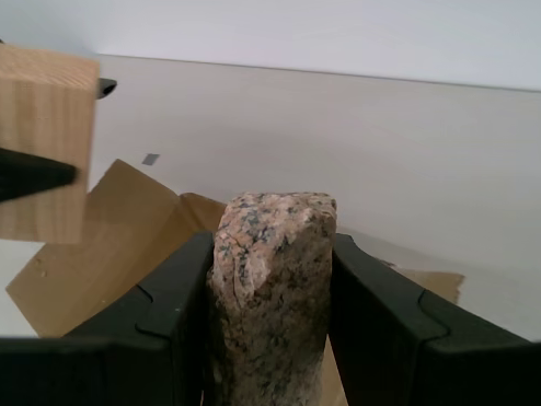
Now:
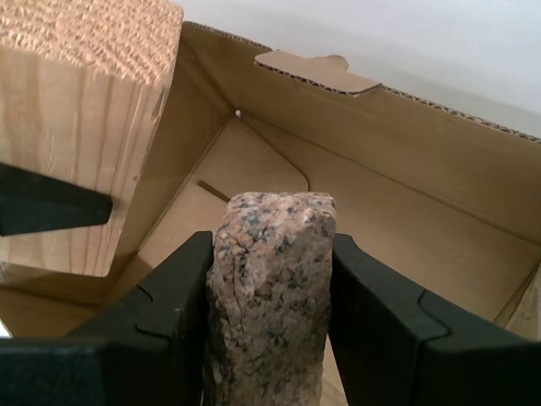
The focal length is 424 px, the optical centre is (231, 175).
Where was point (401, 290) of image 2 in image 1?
on the gripper
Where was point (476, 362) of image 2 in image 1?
on the gripper
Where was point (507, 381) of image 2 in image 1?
on the gripper
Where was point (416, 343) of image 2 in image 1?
on the gripper
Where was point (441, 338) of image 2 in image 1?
on the gripper
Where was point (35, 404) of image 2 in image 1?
on the gripper
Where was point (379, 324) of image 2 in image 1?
on the gripper
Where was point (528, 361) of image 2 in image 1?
on the gripper
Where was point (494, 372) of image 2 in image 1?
on the gripper
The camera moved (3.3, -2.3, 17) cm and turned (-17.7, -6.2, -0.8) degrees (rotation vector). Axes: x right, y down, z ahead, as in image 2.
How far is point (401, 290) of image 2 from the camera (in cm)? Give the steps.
Same point in image 1: it moves with the camera, so can't triangulate
Depth by eye: about 7.2 cm
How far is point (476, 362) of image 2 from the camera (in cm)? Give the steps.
Same point in image 1: it moves with the camera, so can't triangulate
Depth by eye: about 4.7 cm
